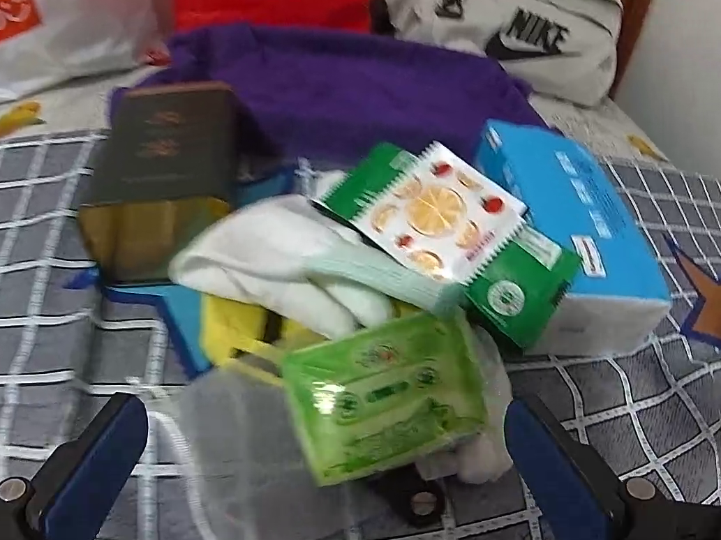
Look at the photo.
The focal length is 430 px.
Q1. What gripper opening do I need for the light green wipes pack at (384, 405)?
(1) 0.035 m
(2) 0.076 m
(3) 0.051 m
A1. 2

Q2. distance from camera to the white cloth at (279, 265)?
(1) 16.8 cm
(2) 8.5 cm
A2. 1

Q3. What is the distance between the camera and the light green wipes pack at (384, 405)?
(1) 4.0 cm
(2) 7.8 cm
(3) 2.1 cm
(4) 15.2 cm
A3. 4

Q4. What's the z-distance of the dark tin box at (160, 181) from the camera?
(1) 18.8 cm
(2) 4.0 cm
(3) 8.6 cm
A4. 1

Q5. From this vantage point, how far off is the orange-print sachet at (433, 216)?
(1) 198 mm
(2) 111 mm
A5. 1

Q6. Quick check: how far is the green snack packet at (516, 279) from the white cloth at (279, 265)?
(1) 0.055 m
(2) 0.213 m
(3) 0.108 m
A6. 3

